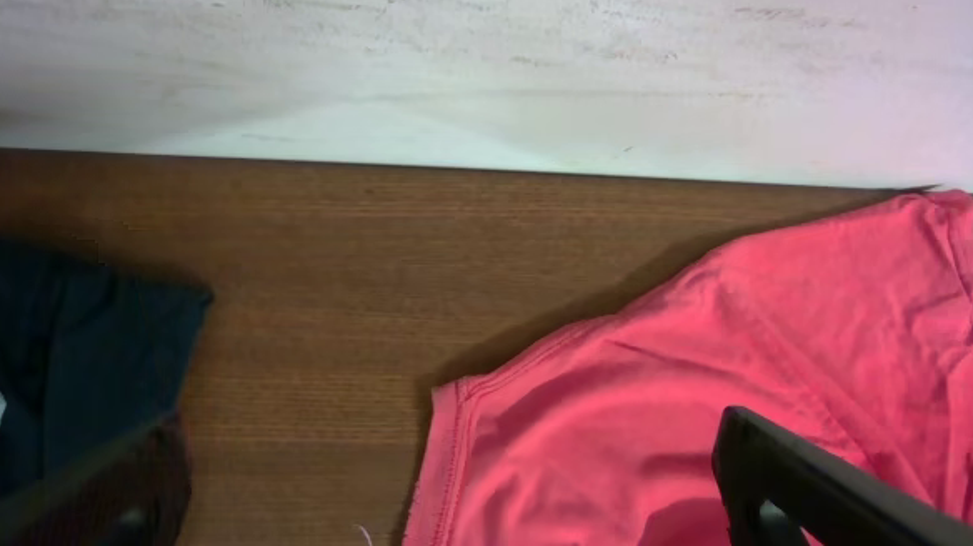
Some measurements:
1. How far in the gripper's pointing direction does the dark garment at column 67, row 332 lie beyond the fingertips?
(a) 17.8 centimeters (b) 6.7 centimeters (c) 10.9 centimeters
c
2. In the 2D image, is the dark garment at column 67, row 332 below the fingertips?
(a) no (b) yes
a
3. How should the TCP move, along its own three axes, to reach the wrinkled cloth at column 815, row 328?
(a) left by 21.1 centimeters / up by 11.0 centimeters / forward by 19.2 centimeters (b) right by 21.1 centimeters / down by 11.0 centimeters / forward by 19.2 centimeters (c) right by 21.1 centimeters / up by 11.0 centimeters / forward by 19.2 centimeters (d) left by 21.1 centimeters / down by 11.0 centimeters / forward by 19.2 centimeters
b
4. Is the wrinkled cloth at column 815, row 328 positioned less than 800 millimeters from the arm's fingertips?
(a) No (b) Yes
b
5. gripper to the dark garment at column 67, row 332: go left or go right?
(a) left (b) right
a
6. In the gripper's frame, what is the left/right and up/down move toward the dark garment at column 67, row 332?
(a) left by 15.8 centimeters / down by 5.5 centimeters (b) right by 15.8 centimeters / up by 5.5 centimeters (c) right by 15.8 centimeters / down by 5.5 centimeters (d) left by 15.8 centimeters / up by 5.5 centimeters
a
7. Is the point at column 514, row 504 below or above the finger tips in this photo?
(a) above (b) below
b
